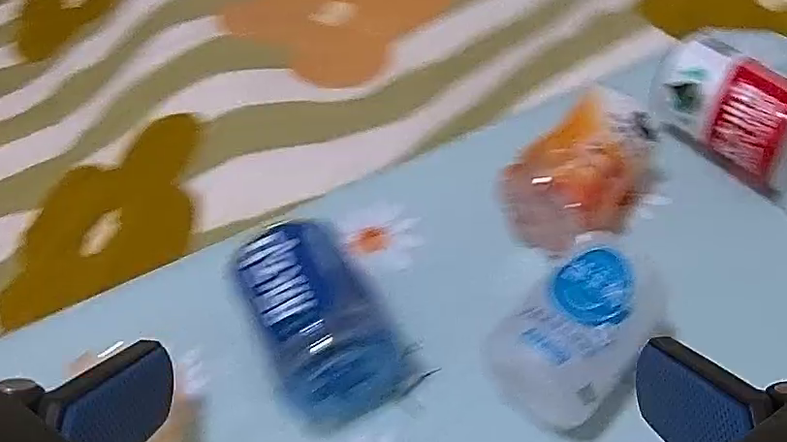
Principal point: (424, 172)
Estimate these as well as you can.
> In the camera's frame, with x right, y down, z forward, what is the (x, y, z) position of the orange pouch in inches?
(3.4, -0.2, 14.0)
